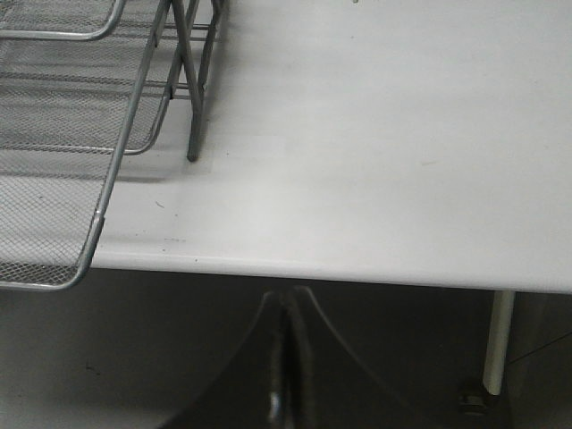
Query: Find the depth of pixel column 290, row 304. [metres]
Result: roughly 0.103 metres
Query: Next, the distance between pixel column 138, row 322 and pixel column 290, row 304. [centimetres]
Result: roughly 110.7 centimetres
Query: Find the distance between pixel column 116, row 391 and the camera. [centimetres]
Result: roughly 103.5 centimetres
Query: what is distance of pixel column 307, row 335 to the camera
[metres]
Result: roughly 0.088 metres
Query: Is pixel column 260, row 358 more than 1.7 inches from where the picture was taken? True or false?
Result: true
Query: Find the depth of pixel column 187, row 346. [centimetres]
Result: roughly 107.5 centimetres
